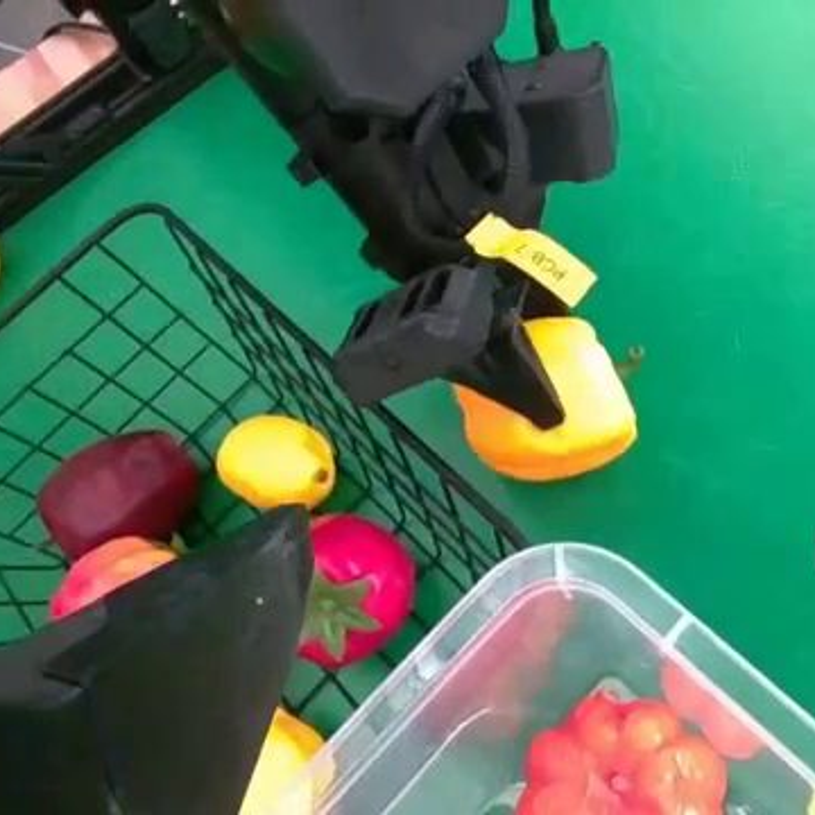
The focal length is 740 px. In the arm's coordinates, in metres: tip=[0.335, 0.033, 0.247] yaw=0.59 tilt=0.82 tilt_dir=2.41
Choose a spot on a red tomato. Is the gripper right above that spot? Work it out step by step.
Red tomato: at (623, 759)
Spot straight below the gripper: (646, 631)
Error right in the picture ≈ -0.019 m
Error up in the picture ≈ -0.033 m
Picture right, in the arm's axes = (cos(yaw), sin(yaw)) = (cos(0.59), sin(0.59)) = (0.831, 0.556)
Picture up, in the arm's axes = (-sin(yaw), cos(yaw)) = (-0.556, 0.831)
Move = error right * picture right + error up * picture up = -0.019 * (0.831, 0.556) + (-0.033) * (-0.556, 0.831) = (0.003, -0.038) m
Goal = tip + move = (0.335, 0.033) + (0.003, -0.038) = (0.338, -0.005) m
Distance to move = sqrt(0.003^2 + (-0.038)^2) = 0.038 m
Lined up (within 0.02 m)? 0.038 >= 0.02, so no
